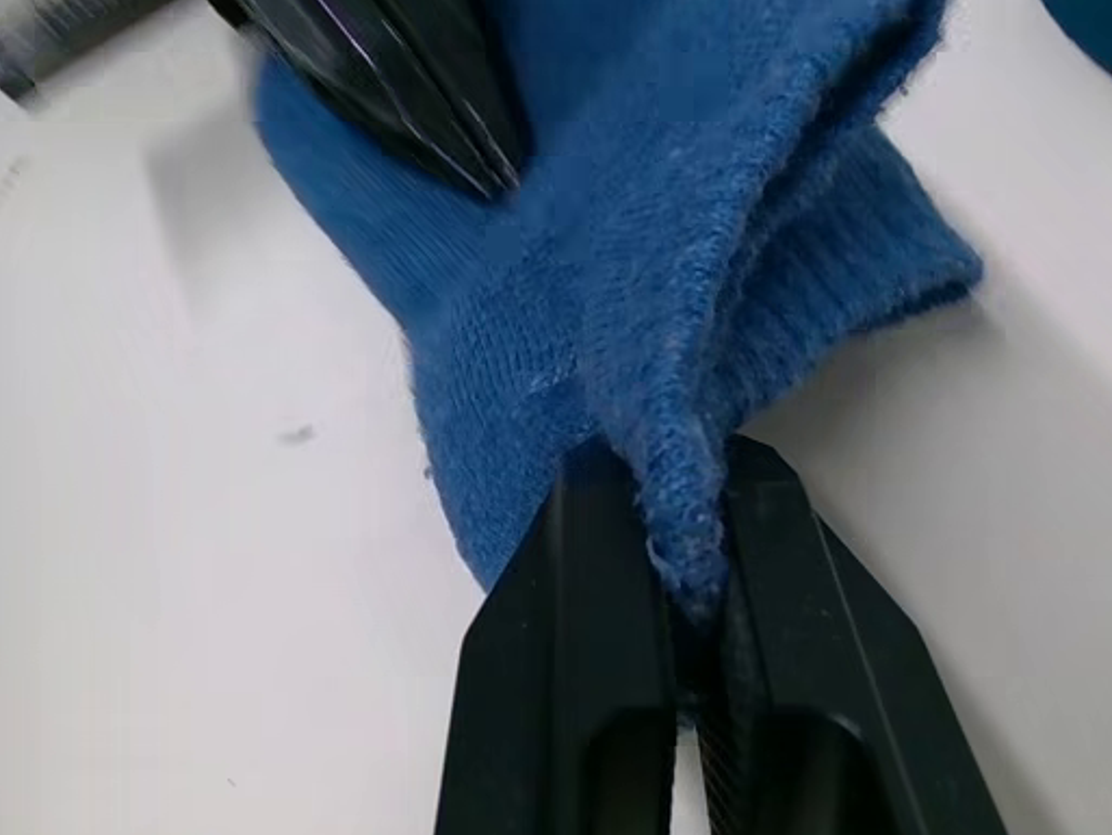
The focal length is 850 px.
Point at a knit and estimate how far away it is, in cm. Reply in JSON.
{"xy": [716, 217], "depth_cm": 7.8}
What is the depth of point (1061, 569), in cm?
10.9
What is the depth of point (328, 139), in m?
0.154
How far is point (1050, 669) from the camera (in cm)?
10.5
